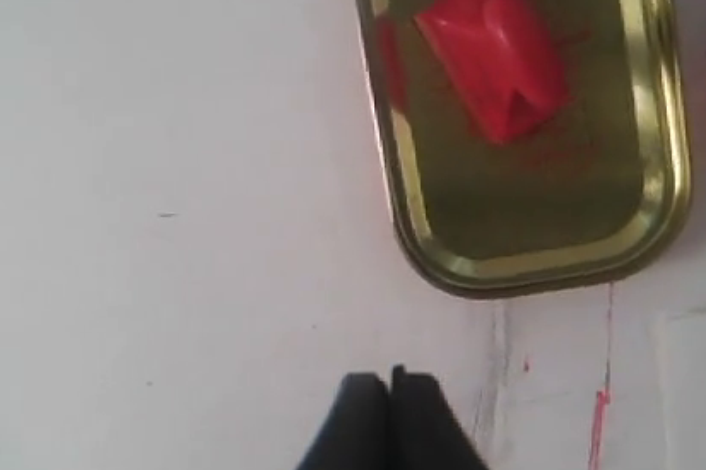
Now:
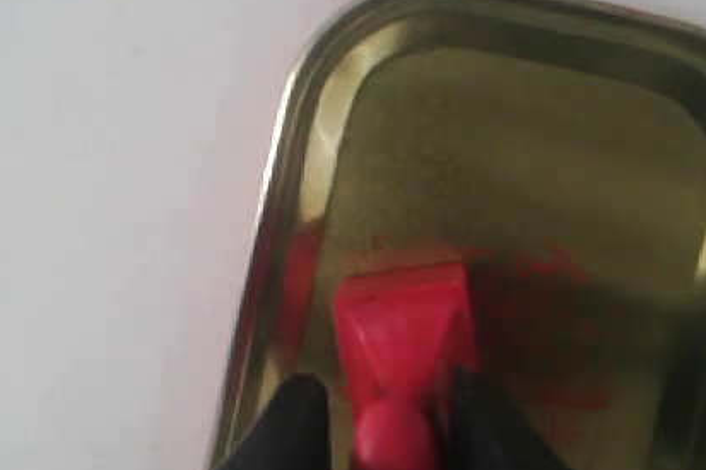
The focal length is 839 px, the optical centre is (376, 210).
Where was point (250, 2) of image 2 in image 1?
out of view
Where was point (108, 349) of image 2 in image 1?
[277, 122]
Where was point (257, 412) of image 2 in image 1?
on the gripper
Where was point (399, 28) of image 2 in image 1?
out of view
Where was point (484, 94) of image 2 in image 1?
out of view
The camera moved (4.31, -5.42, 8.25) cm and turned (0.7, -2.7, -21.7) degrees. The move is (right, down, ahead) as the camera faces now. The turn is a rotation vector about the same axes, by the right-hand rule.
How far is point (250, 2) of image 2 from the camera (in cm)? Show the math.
Match in image 1: out of view, so can't triangulate
Estimated depth: about 15.0 cm
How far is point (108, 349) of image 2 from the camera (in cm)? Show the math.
Match in image 1: (277, 122)
Lens distortion: small
Corrected for the turn = (277, 122) rotated by (-0.7, 2.7, 21.7) degrees = (353, 110)
Parallax in x = 353 - 108 = 245 px
Pixels from centre = 353 - 376 = -23 px
Depth = (focal length * move right - pixels from centre * move ahead) / parallax = (839 * 4.31 - (-23) * 8.25) / 245 = (3616.09 - (-189.75)) / 245 = 3805.84 / 245 = 15.5 cm
